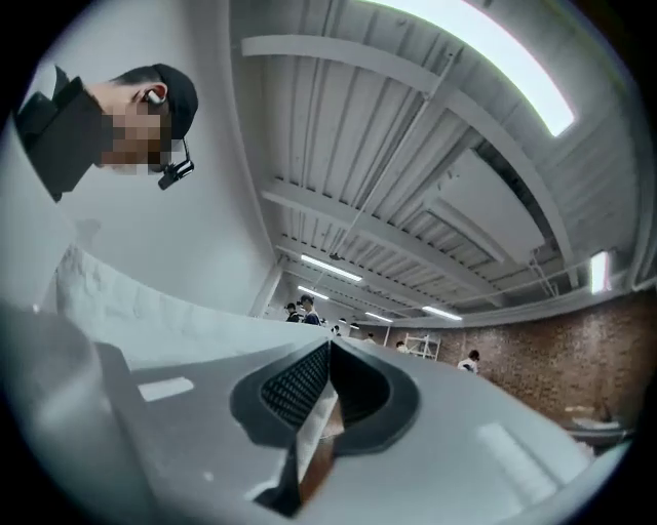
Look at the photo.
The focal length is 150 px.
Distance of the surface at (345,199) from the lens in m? 1.98
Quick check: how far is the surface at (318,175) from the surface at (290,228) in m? 1.58
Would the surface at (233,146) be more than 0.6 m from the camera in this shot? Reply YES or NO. YES
